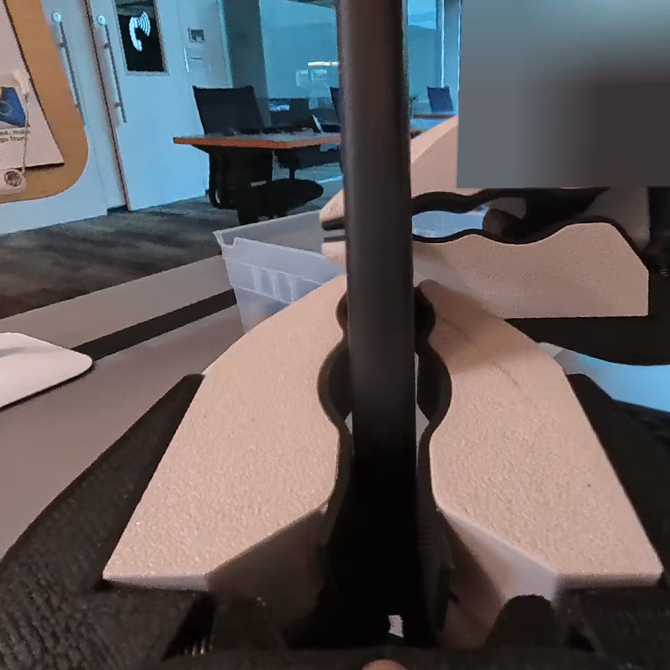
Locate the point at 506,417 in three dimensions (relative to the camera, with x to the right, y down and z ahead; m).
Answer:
(0.027, 0.013, 0.083)

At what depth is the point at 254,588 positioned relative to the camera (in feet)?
0.218

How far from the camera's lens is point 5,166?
1.472ft

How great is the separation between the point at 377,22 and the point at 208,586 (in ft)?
0.262

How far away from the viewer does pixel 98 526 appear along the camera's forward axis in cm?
7.3

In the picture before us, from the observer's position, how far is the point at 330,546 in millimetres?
72

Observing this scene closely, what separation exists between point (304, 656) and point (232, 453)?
3.3cm

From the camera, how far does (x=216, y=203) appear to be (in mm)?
3191

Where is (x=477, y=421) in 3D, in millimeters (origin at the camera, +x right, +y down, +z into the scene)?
(23, 13, 83)

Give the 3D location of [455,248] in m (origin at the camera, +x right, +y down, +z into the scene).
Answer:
(0.034, -0.024, 0.147)

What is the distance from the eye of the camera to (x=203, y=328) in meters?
0.570

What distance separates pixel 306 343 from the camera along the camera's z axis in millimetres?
102

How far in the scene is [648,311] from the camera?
144mm

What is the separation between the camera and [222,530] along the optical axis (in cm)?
7.1
